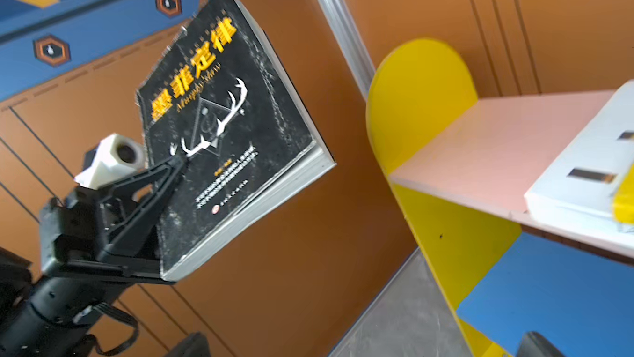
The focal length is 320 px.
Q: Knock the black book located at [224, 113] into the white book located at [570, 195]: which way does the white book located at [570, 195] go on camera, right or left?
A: right
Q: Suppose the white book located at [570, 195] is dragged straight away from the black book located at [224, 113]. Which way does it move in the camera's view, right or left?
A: right
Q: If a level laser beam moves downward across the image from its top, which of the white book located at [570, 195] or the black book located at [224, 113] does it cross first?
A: the black book
